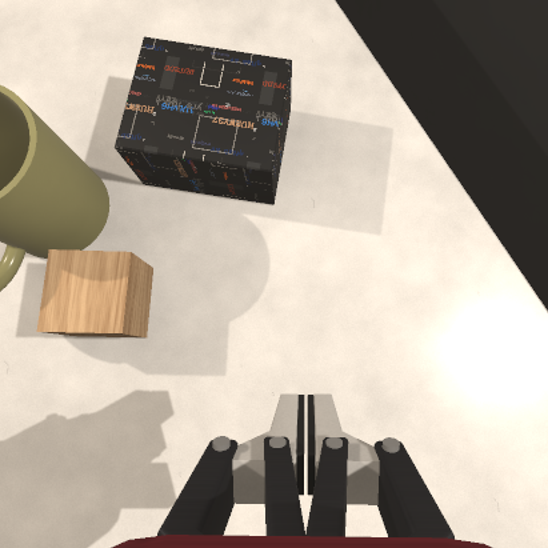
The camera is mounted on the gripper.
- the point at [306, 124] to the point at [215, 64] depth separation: 2.0 inches
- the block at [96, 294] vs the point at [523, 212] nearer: The block at [96, 294]
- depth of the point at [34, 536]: 10.3 inches
